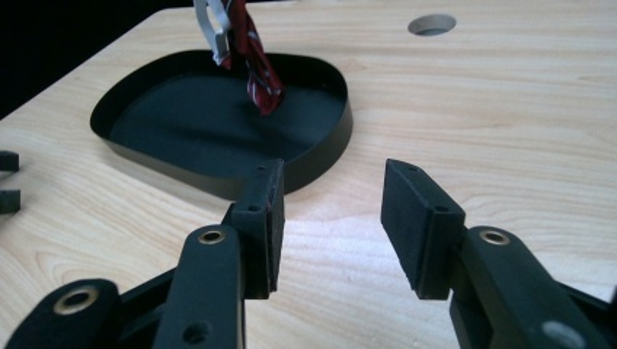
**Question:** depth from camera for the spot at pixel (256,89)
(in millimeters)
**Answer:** 283 millimeters.

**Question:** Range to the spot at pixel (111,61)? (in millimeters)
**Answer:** 513 millimeters.

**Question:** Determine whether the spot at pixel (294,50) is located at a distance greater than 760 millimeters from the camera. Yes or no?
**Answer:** No.

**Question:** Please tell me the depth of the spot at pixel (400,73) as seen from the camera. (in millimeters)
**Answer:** 302 millimeters.

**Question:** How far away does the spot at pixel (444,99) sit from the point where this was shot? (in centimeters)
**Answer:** 26.3 centimeters.

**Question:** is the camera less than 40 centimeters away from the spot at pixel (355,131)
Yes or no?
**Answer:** Yes.

